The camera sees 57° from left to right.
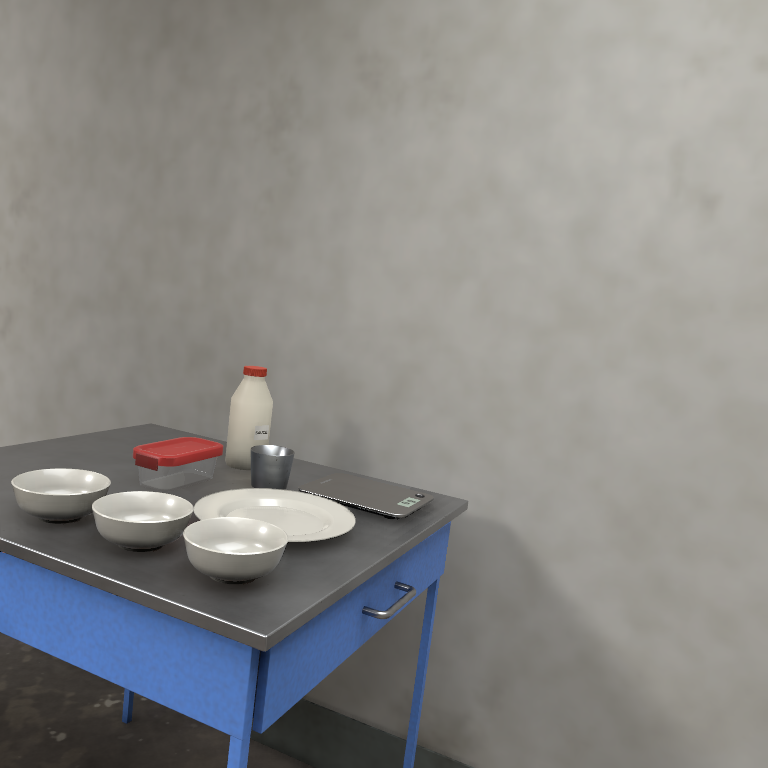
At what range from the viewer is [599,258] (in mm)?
1406

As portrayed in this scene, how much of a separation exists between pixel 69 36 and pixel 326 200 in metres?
0.947

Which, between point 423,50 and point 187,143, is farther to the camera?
point 187,143

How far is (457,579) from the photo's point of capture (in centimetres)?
157.5

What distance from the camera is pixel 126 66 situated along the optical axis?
1.876 m

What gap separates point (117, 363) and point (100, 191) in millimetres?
469

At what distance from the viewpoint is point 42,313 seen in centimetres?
206.4

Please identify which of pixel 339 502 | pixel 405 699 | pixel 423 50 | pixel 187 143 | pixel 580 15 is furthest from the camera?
pixel 187 143

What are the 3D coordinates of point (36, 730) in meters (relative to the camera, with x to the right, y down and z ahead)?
(-0.860, 0.858, 1.767)

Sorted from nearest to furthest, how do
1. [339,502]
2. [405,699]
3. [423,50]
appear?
[339,502], [423,50], [405,699]

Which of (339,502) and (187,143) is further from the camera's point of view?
(187,143)

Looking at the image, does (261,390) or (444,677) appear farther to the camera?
(444,677)

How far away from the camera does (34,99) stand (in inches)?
79.68

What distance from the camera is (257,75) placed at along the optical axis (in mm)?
1709

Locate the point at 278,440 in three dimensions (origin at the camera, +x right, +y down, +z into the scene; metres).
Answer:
(-0.259, 0.139, 1.750)

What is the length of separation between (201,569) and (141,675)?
0.519 ft

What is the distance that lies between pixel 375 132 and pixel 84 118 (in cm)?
89.1

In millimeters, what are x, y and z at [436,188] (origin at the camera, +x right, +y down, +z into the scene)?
(113, -421, 1539)

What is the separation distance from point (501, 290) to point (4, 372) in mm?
1542

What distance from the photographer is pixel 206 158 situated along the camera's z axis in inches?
70.36

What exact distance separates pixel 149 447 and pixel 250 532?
1.271 ft

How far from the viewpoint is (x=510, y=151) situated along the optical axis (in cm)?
146.7

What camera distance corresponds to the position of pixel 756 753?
4.407 feet
